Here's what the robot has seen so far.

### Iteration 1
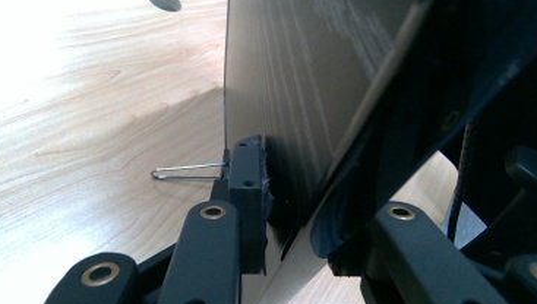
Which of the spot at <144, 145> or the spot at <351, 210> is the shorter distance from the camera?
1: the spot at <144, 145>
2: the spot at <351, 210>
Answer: 2
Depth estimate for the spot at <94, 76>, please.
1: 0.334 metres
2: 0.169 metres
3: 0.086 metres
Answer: 1
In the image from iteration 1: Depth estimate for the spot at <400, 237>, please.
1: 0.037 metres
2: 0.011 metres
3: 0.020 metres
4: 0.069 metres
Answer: 4

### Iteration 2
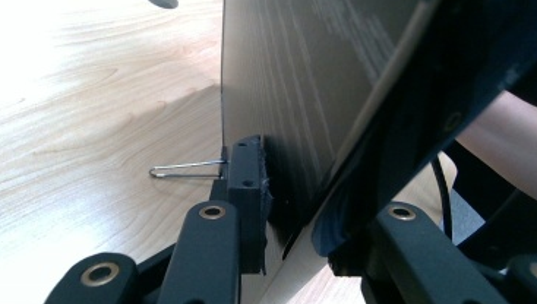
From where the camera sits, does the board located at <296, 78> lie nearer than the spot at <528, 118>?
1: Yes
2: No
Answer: 1
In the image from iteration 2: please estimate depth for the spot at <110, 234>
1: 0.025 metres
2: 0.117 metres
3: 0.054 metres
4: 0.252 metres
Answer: 4

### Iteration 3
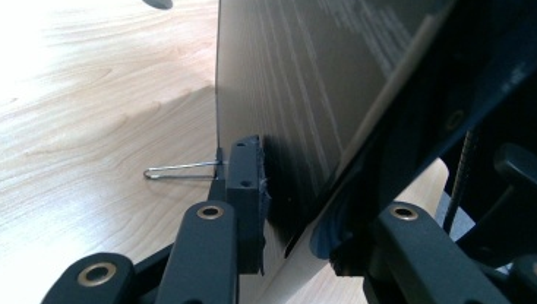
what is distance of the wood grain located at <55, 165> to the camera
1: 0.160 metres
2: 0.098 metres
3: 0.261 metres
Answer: 3
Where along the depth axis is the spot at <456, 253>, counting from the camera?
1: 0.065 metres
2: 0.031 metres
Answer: 1
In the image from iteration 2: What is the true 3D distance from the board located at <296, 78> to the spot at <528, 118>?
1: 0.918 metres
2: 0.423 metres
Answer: 2
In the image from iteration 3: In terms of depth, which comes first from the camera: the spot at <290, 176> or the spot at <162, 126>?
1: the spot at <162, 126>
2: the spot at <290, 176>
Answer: 2
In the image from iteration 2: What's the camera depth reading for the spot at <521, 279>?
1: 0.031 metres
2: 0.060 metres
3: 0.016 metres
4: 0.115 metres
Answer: 2
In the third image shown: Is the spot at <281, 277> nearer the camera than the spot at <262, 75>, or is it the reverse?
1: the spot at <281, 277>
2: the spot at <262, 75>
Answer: 1
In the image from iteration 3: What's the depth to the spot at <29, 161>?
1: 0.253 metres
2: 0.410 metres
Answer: 1
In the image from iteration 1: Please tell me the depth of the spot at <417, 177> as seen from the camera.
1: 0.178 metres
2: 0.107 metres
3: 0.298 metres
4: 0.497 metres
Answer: 4
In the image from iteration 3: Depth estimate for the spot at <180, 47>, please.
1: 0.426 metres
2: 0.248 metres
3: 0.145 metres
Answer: 1
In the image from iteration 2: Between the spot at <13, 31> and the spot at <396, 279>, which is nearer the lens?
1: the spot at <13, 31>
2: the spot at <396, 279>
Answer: 2
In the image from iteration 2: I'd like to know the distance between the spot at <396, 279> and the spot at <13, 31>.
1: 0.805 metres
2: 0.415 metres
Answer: 2
